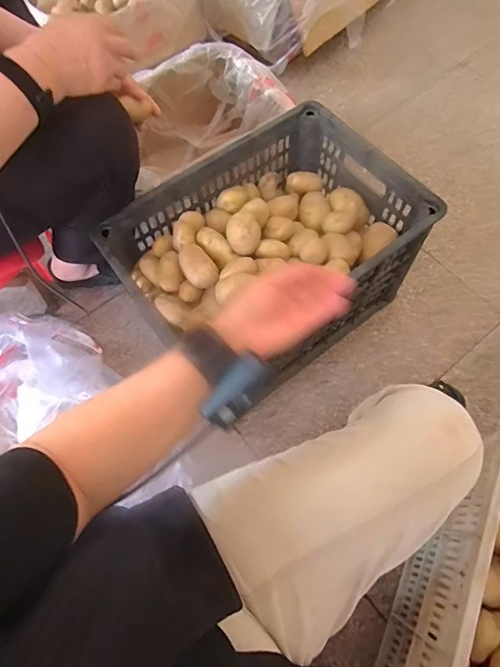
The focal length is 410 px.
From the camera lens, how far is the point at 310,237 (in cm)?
69.8

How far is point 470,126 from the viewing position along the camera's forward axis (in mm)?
1156

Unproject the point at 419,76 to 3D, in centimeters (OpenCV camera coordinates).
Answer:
(53.0, -80.4, 126.8)

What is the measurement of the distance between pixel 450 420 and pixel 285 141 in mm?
638

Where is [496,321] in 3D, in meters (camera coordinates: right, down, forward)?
(0.548, -0.026, 0.901)

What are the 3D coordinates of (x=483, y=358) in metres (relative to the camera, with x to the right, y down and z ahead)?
(0.495, 0.053, 0.861)

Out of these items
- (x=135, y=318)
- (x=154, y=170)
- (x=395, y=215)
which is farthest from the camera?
(x=135, y=318)

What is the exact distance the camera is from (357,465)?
0.35 m

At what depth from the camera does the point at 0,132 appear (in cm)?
46.1

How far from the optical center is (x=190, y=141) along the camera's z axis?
1.07m

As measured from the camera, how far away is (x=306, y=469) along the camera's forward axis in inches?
14.51

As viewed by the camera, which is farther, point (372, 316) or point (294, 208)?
point (372, 316)

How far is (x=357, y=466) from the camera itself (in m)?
0.35

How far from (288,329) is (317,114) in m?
0.55

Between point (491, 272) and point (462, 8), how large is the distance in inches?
40.34

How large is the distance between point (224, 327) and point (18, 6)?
2.784ft

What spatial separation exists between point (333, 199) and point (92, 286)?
57.7cm

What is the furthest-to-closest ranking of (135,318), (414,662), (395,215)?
1. (135,318)
2. (395,215)
3. (414,662)

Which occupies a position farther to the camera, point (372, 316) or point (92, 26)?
point (372, 316)

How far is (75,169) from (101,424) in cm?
41.6

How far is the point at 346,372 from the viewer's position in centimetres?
86.9

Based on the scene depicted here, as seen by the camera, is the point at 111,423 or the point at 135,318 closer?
the point at 111,423

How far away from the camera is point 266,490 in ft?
1.25
